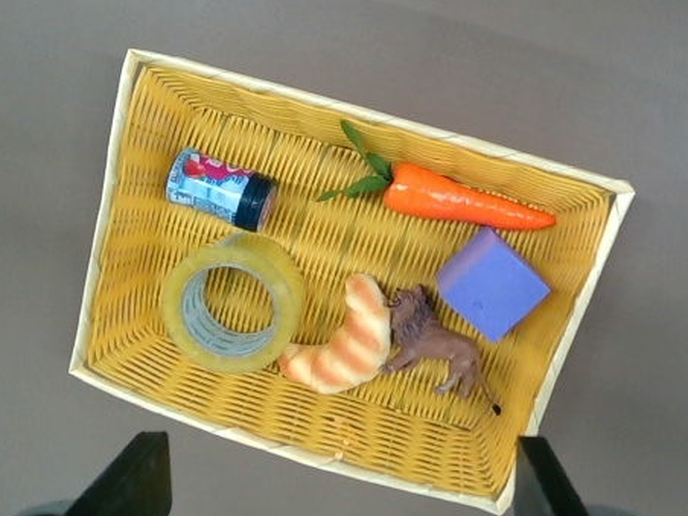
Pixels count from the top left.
Is the striped croissant toy the wrong answer to 'which is more to the left in this image, the striped croissant toy or the tape?'
Answer: Yes.
If the arm must approach the tape from the side without crossing over the striped croissant toy in the image, should it come from the left or right?
Answer: Left.
